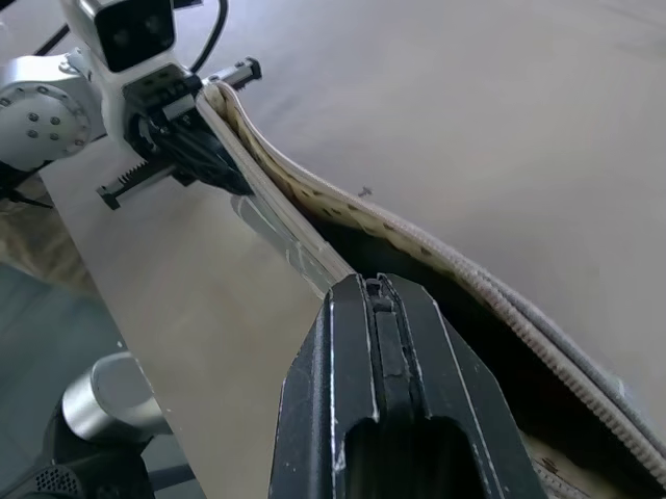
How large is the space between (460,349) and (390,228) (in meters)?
0.042

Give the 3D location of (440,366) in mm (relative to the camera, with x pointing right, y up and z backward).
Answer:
(17, -18, -62)

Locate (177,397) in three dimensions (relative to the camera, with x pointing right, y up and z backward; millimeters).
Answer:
(-86, -85, -234)

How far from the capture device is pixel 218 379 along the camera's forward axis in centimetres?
23.0

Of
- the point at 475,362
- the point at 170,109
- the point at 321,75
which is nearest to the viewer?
the point at 475,362

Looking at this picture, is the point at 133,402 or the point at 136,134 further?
the point at 133,402

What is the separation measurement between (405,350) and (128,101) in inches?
8.82

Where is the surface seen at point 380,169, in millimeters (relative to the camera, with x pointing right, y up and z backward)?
(33, 50, -258)

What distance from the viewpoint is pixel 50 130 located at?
0.272 meters

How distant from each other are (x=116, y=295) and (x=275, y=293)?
0.395 feet

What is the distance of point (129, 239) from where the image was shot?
0.290m

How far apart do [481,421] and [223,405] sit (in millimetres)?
194

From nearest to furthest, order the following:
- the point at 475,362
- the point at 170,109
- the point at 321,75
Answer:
the point at 475,362 → the point at 170,109 → the point at 321,75

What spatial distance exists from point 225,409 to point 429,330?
184 millimetres

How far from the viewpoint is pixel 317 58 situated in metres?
0.317

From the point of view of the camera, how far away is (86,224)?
1.002 ft

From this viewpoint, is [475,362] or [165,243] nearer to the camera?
[475,362]

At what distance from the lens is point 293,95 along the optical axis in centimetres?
30.6

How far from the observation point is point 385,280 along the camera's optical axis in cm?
8.6

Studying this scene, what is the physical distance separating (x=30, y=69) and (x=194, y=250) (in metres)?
0.156

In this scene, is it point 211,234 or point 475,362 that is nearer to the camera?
point 475,362

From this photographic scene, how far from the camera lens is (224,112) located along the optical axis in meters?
0.148

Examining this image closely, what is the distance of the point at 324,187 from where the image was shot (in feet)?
0.363
